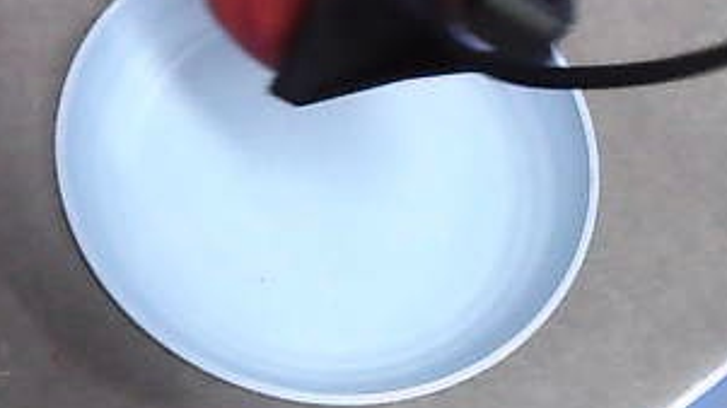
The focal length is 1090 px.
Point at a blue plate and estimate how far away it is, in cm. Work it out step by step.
Pixel: (358, 247)
Edge pixels: (59, 113), (563, 296)
Apparent span = √((563 − 59)² + (296 − 113)²) = 536 px
Real span ≈ 19.4 cm
Distance = focal length × real span ÷ apparent span = 1090 × 19.4 ÷ 536 = 39.5 cm
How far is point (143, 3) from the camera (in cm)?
42.1
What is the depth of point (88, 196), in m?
0.395
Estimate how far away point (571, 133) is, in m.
0.423
